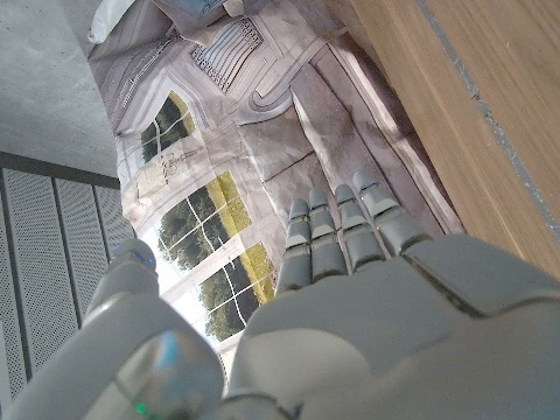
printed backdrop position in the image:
<236, 222>
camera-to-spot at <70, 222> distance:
55 in
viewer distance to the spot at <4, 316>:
42 in
